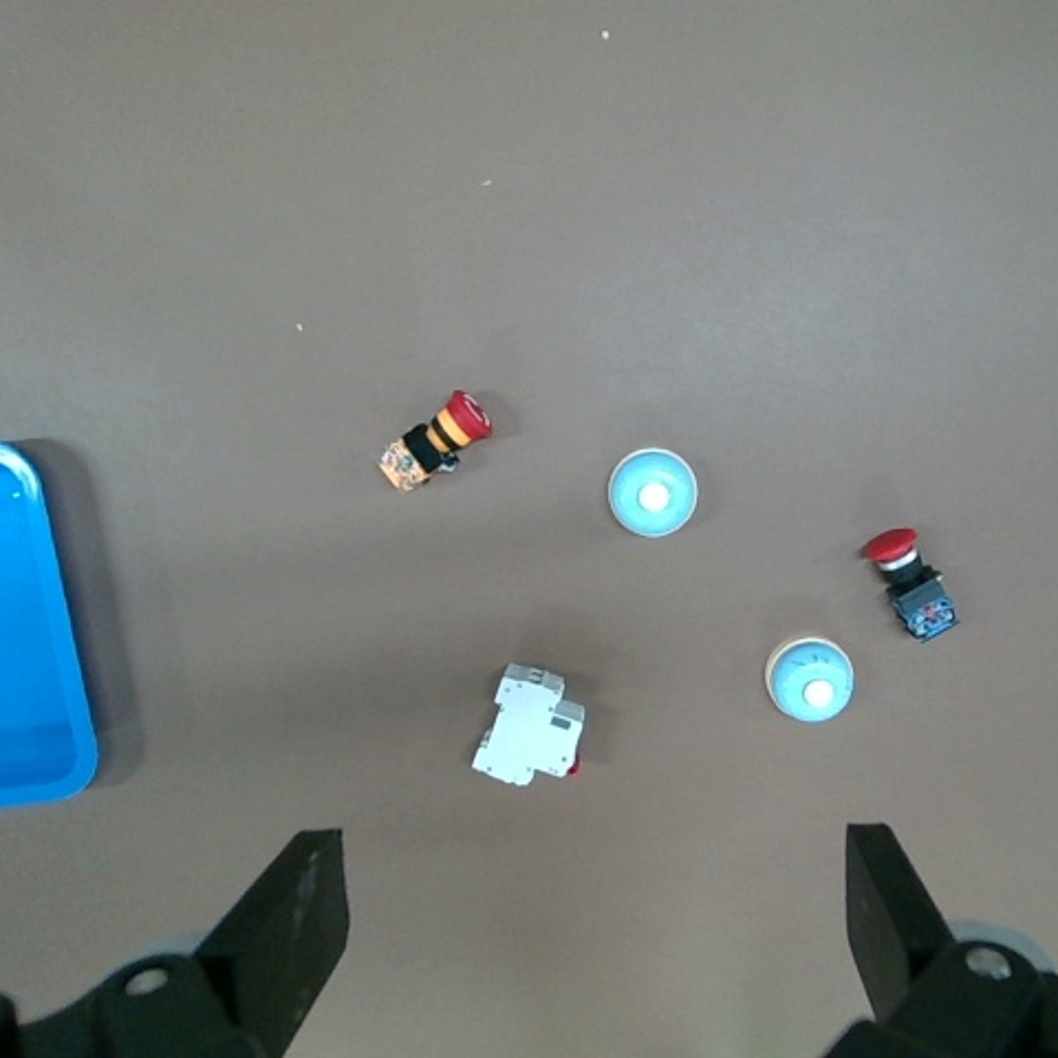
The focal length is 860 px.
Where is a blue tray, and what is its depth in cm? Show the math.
Pixel: (67, 664)
Endpoints: (20, 450), (20, 805)
Apparent span = 805 - 450 = 355 px
Physical span ≈ 25.7 cm
Distance = focal length * physical span / apparent span = 860 * 25.7 / 355 = 62.3 cm
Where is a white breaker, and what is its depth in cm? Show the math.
Pixel: (530, 728)
Endpoints: (516, 784), (553, 674)
Apparent span = sqrt((553 - 516)^2 + (784 - 674)^2) = 116 px
Physical span ≈ 8.3 cm
Distance = focal length * physical span / apparent span = 860 * 8.3 / 116 = 61.5 cm
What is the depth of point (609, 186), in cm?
59.1
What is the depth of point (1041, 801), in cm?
66.1
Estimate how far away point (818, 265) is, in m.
0.60
